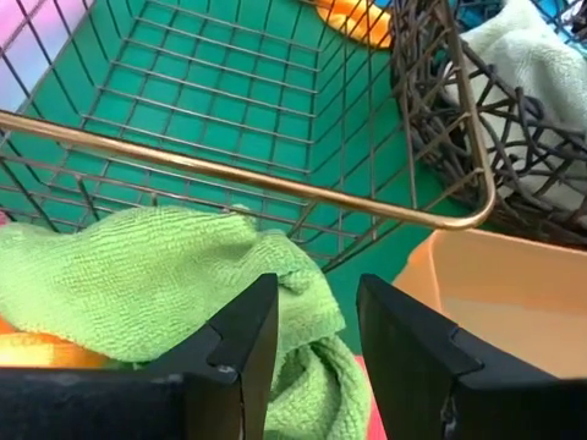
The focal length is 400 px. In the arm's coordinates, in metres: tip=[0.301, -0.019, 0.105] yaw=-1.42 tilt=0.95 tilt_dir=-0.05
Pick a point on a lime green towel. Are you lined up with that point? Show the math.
Lime green towel: pixel (306, 300)
Going straight down, the gripper lands at: (294, 306)
Gap right in the image ~ 0.003 m
Gap up in the image ~ 0.003 m
Image right, in the arm's axes = (cos(yaw), sin(yaw)) = (cos(-1.42), sin(-1.42)) = (0.150, -0.989)
Image up, in the arm's axes = (-sin(yaw), cos(yaw)) = (0.989, 0.150)
Move = gap right * image right + gap up * image up = 0.003 * (0.150, -0.989) + 0.003 * (0.989, 0.150) = (0.003, -0.003) m
Target = tip + move = (0.301, -0.019) + (0.003, -0.003) = (0.304, -0.022) m
Length of the move = sqrt(0.003**2 + (-0.003)**2) = 0.004 m
Lined up (within 0.02 m)? 0.004 < 0.02, so yes
